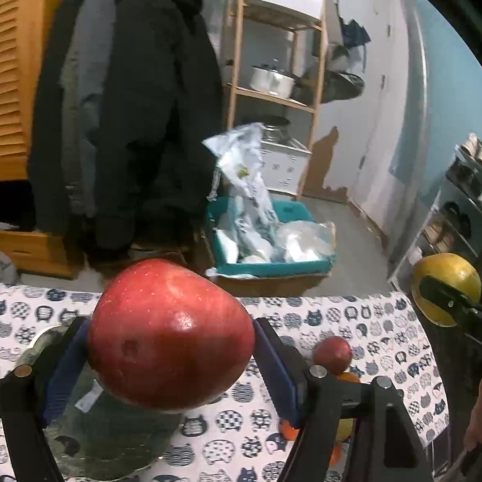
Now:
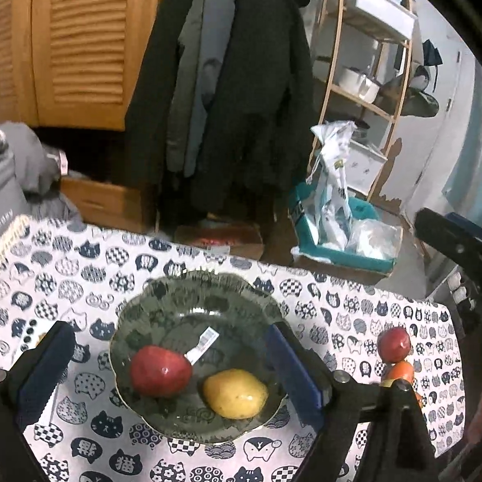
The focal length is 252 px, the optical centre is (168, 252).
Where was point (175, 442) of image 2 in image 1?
[82, 479]
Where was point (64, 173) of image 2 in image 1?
out of view
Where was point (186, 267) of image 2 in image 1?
[79, 314]
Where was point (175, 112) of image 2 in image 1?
[66, 156]
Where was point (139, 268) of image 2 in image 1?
[39, 319]
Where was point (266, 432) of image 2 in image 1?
[172, 470]
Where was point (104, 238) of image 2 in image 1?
[9, 294]
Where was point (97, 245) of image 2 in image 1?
[3, 301]
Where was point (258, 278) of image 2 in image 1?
hidden
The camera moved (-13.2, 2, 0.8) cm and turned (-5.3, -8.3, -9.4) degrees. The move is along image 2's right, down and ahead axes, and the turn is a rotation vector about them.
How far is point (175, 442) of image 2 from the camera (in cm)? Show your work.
Match in image 1: (82, 479)
Lens distortion: too large to triangulate
Estimated depth ≈ 25.0 cm
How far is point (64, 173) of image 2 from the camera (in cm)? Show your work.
Match in image 1: out of view, so can't triangulate
Estimated depth ≈ 83.6 cm
